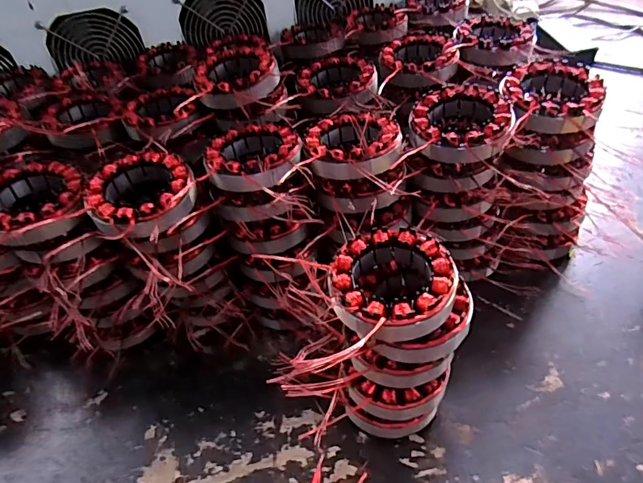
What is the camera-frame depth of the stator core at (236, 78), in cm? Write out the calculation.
Edges: (193, 77), (280, 77)
Actual size across the line of sight ~ 9.0 cm
Size in the image = 280 - 193 = 87 px
Focal length ~ 430 px
Distance = focal length * actual size / size in the image = 430 * 9.0 / 87 = 44.5 cm
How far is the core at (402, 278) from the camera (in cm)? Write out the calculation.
Edges: (329, 283), (458, 283)
Actual size across the line of sight ~ 9.3 cm
Size in the image = 458 - 329 = 129 px
Distance = focal length * actual size / size in the image = 430 * 9.3 / 129 = 31.0 cm
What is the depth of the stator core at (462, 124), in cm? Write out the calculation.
Edges: (408, 123), (514, 123)
Actual size across the line of sight ~ 9.6 cm
Size in the image = 514 - 408 = 106 px
Distance = focal length * actual size / size in the image = 430 * 9.6 / 106 = 38.9 cm
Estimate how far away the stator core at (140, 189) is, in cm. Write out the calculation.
Edges: (84, 193), (197, 193)
Actual size across the line of sight ~ 9.5 cm
Size in the image = 197 - 84 = 113 px
Distance = focal length * actual size / size in the image = 430 * 9.5 / 113 = 36.2 cm
